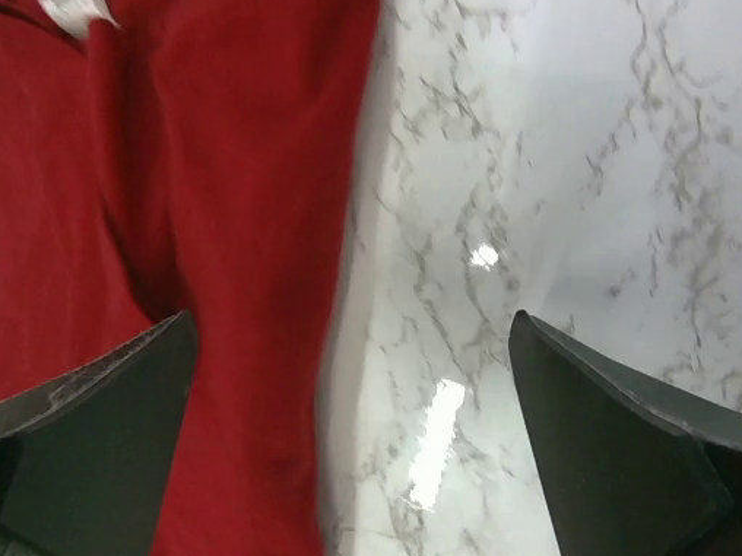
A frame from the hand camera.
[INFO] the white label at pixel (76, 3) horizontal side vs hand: left
